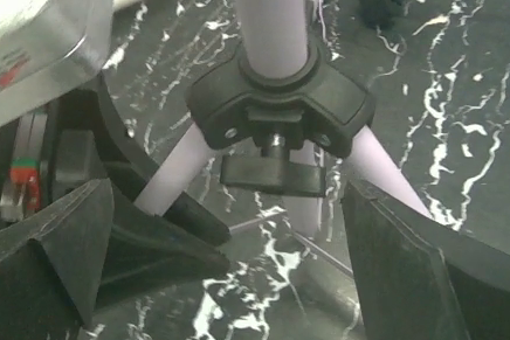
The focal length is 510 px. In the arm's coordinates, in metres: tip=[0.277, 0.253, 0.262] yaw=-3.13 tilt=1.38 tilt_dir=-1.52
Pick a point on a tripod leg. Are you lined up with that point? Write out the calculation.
Tripod leg: at (190, 157)
Where the gripper would land, going straight down: (282, 312)
Error right in the picture ≈ -0.014 m
Error up in the picture ≈ 0.024 m
Picture right, in the arm's axes = (cos(yaw), sin(yaw)) = (cos(-3.13), sin(-3.13)) = (-1.000, -0.012)
Picture up, in the arm's axes = (-sin(yaw), cos(yaw)) = (0.012, -1.000)
Move = error right × picture right + error up × picture up = -0.014 × (-1.000, -0.012) + 0.024 × (0.012, -1.000) = (0.014, -0.024) m
Goal = tip + move = (0.277, 0.253) + (0.014, -0.024) = (0.291, 0.229) m
Length of the move = √(0.014² + (-0.024)²) = 0.028 m
Lined up (within 0.02 m)? 0.028 ≥ 0.02, so no
